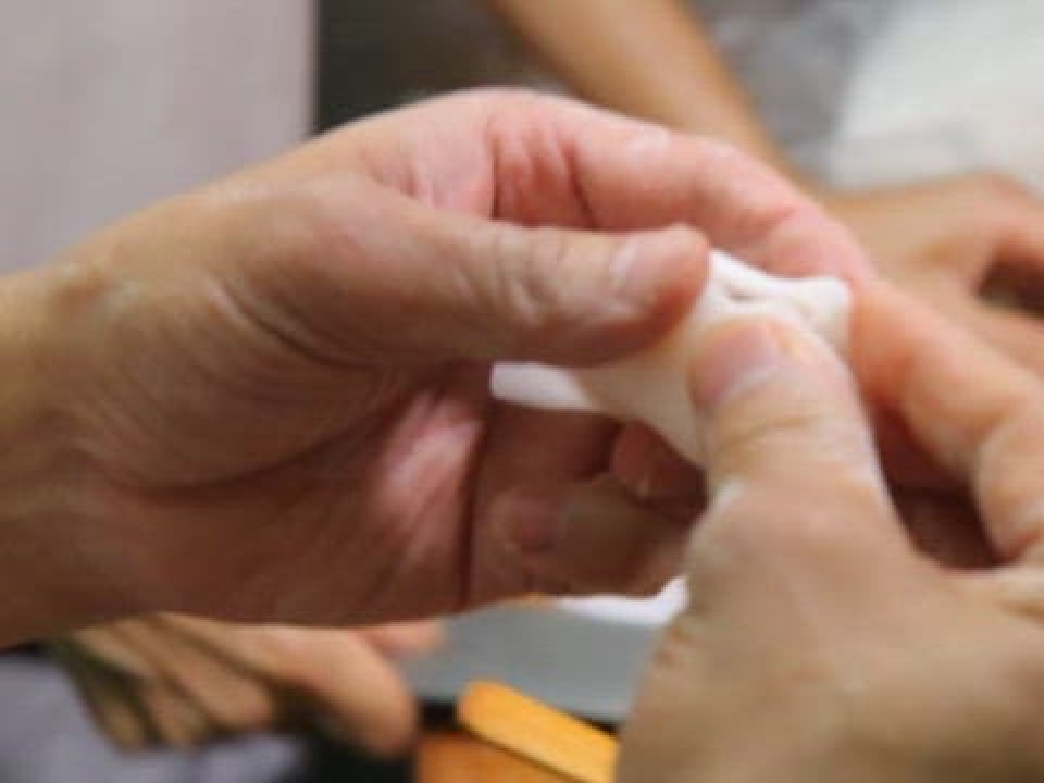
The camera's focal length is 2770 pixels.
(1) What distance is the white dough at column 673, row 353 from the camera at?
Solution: 0.383 metres.
